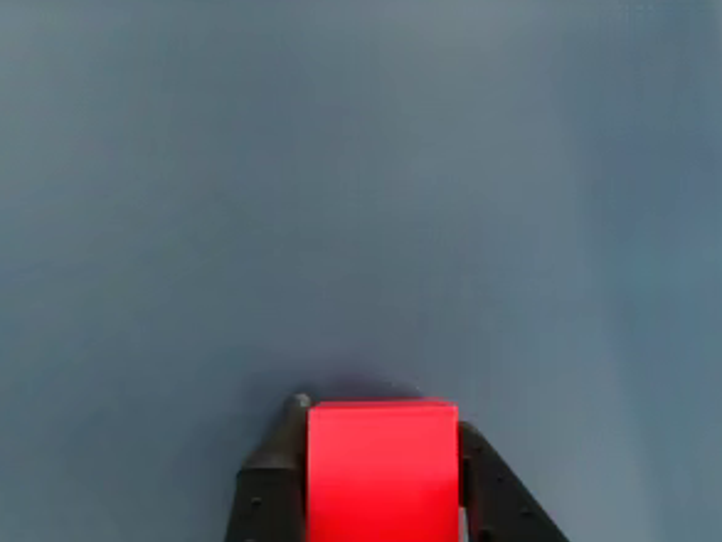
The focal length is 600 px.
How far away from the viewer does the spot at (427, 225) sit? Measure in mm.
About 168mm from the camera.

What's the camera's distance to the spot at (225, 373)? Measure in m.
0.154m.

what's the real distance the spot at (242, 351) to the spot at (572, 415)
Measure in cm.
Estimated: 9.1cm.

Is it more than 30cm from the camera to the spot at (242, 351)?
nope

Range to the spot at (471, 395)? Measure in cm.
Roughly 16.1cm from the viewpoint.

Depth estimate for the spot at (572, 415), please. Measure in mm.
I'd estimate 164mm.

